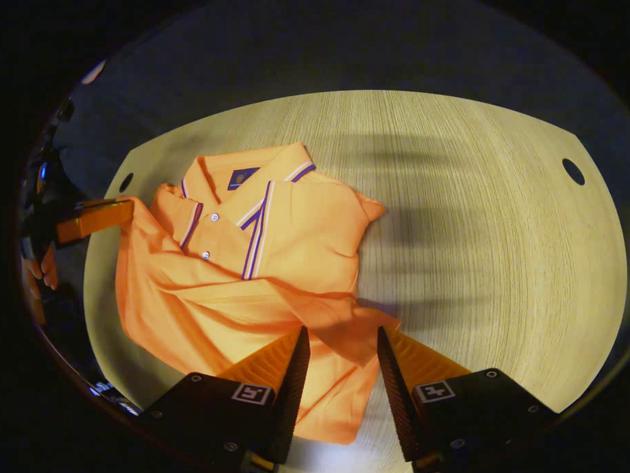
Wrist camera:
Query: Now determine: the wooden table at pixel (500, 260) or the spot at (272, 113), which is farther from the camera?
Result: The spot at (272, 113)
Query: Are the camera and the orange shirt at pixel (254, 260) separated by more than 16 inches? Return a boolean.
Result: False
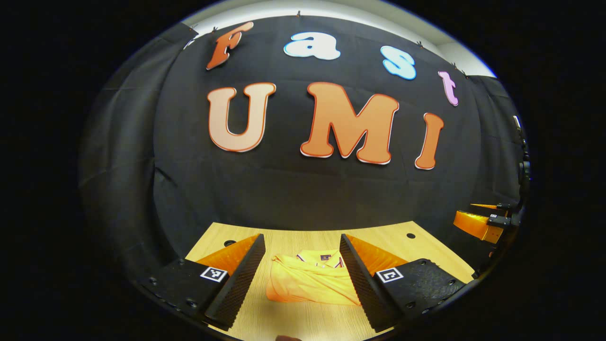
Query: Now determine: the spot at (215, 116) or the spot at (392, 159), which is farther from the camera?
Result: The spot at (392, 159)
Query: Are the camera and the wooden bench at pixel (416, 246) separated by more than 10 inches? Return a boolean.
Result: True
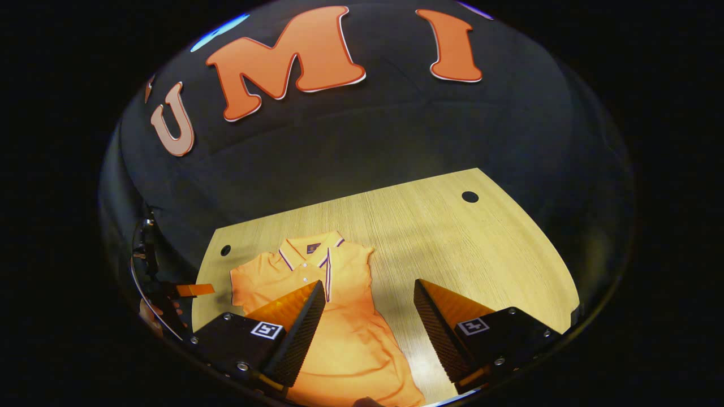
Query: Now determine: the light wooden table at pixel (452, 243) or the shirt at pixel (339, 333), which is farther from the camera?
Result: The light wooden table
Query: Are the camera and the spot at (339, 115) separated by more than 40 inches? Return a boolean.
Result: False
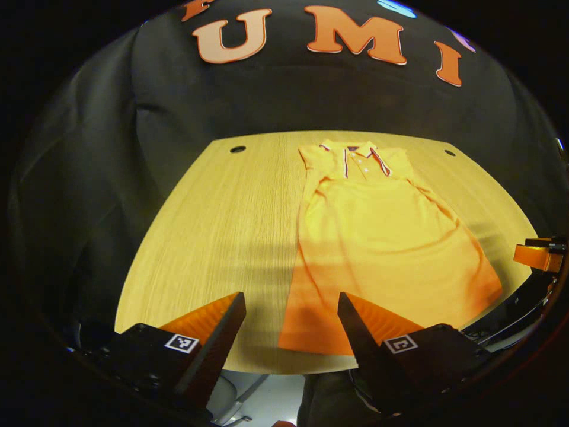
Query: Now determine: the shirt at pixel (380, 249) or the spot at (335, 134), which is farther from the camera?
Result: The spot at (335, 134)
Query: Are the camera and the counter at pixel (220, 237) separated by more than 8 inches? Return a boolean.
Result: True
